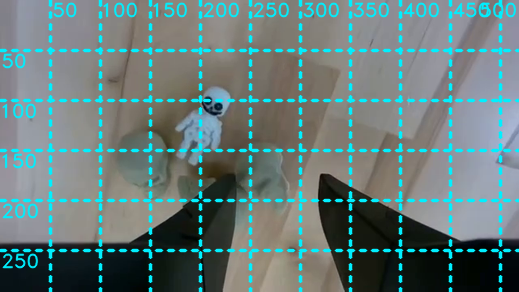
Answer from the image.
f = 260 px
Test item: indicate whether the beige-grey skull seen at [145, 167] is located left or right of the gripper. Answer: Left
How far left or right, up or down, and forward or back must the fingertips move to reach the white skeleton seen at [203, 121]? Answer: Left: 33 millimetres / up: 27 millimetres / forward: 8 millimetres
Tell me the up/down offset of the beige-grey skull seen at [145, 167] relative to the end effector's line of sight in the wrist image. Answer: Up: 9 millimetres
